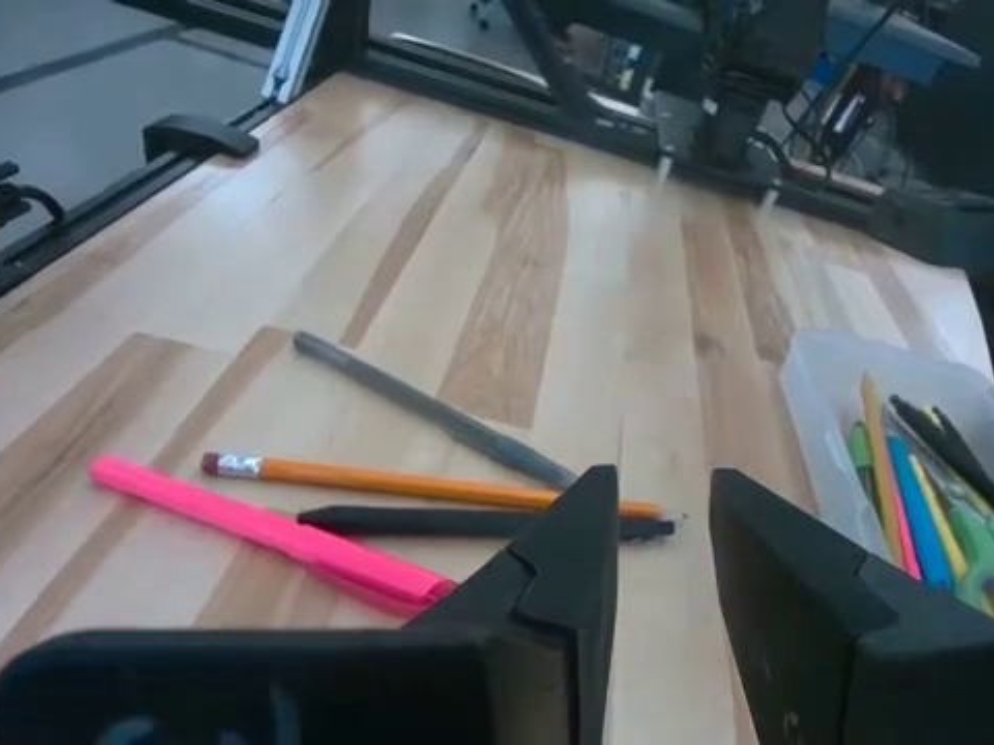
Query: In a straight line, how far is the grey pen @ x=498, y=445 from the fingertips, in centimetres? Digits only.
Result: 18.9
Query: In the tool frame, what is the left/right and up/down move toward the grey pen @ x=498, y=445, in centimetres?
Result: left by 5.4; down by 7.4
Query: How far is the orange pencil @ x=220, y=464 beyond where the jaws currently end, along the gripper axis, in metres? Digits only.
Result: 0.120
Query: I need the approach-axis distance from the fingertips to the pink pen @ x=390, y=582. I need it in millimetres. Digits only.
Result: 89
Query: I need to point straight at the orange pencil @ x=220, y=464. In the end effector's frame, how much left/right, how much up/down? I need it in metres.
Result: left by 0.148; down by 0.059
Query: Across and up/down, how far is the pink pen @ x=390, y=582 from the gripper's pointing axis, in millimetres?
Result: left by 80; down by 87
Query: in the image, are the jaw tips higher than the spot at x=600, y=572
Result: yes
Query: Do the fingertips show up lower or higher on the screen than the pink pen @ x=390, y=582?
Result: higher
